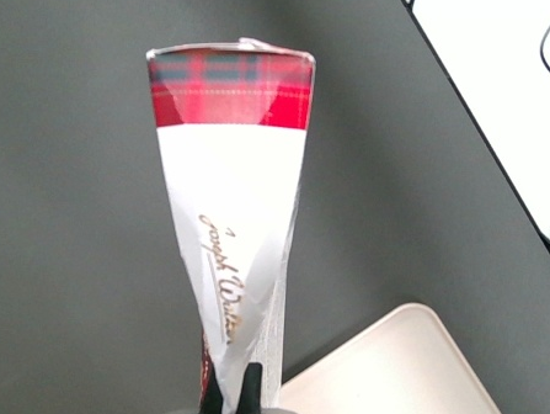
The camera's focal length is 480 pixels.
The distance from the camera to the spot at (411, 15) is 21.1 in.
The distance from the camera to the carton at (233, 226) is 4.8 in.
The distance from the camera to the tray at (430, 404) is 22.5 in.
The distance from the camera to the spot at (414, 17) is 21.1 in.
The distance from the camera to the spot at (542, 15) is 21.4 in.
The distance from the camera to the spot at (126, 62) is 20.3 in.
